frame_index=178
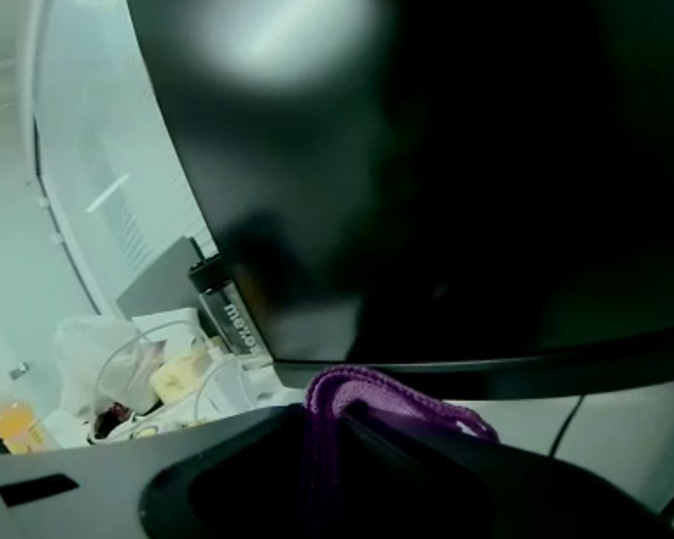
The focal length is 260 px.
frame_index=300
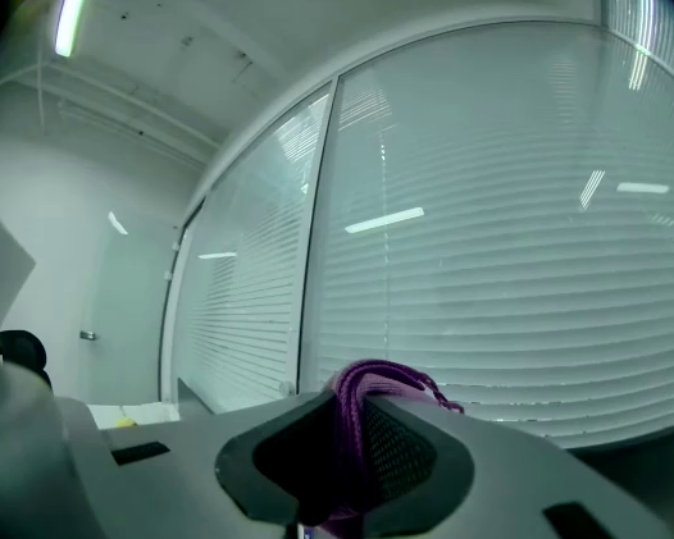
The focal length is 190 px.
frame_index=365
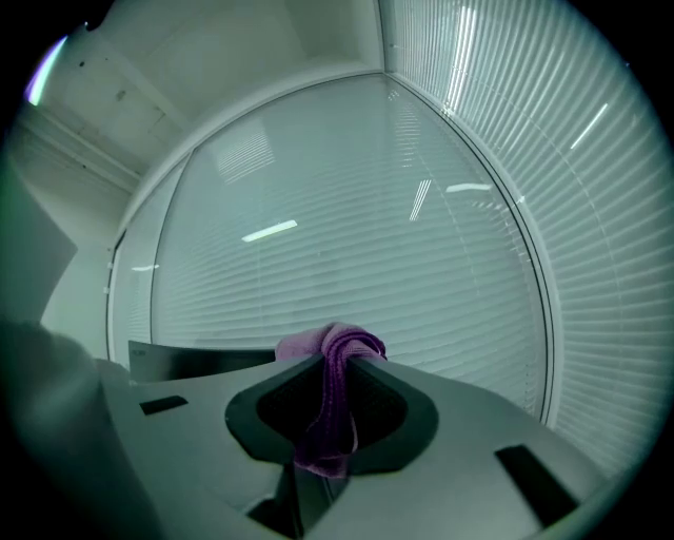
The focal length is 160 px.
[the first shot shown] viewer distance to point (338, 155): 8.2 cm.
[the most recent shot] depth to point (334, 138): 38.6 cm.
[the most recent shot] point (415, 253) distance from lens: 27.1 cm.
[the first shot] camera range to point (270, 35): 7.4 cm.
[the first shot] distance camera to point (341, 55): 6.6 cm.
